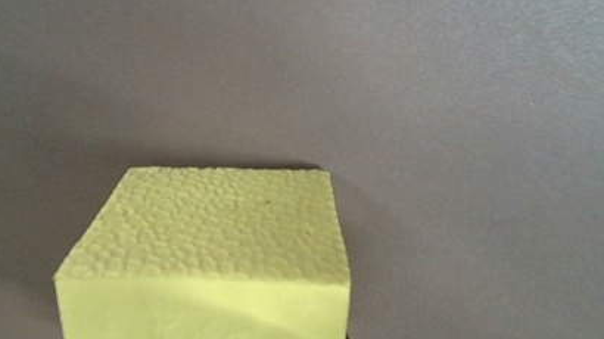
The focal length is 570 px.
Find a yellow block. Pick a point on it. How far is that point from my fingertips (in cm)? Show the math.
Where the fingertips would meet: at (217, 338), depth ~ 16.4 cm
Yellow block: at (204, 286), depth ~ 11.5 cm
Forward = object depth - fingertip depth = 11.5 - 16.4 = -4.9 cm
Right of the fingertips ~ 0.0 cm
Down from the fingertips ~ -2.8 cm
Total distance = sqrt(forward**2 + right**2 + down**2) = sqrt((-4.9)**2 + 0.0**2 + (-2.8)**2) = 5.6 cm
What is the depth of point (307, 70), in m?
0.16
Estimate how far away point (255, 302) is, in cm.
11.5
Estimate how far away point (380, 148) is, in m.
0.17
